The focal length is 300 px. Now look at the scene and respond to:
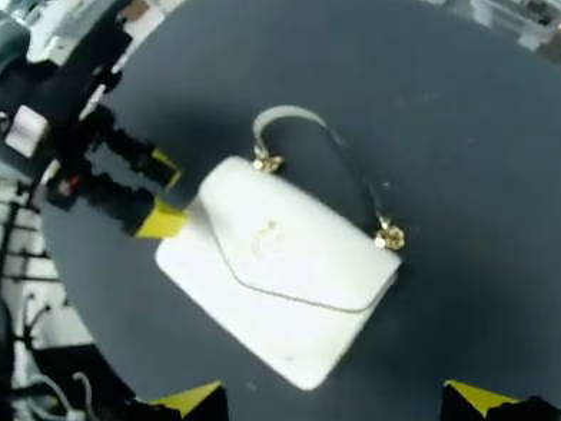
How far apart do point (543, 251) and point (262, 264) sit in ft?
0.872

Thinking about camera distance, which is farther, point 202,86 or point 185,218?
point 202,86

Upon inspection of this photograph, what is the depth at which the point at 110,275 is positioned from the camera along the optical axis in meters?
0.392

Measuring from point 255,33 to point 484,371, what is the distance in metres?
0.525

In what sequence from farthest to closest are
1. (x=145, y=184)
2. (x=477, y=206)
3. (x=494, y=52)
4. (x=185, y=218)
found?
(x=145, y=184)
(x=494, y=52)
(x=477, y=206)
(x=185, y=218)

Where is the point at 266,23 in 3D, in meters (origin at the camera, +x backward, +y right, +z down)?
(-0.416, -0.035, -0.298)

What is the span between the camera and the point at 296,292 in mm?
230

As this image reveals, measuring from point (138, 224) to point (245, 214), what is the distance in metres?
0.103

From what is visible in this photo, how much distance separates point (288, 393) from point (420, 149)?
10.99 inches

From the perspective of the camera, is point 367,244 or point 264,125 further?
point 264,125

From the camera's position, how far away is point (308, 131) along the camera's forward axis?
0.330 m

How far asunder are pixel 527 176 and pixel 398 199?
0.469 feet

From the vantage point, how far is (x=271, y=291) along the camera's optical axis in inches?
9.32

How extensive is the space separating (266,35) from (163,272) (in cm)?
36.0

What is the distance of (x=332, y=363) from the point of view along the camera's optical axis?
0.679 feet

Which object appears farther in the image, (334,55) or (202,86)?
(202,86)

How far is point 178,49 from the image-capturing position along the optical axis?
0.481 m

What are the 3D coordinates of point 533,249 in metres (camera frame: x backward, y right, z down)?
(-0.213, 0.236, 0.025)

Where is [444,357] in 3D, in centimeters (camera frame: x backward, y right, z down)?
(-21.9, 14.5, 12.8)

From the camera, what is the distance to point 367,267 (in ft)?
0.720

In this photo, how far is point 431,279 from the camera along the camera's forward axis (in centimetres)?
24.3

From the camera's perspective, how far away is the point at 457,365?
212 mm

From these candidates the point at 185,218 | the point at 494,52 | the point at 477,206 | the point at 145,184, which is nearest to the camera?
the point at 185,218
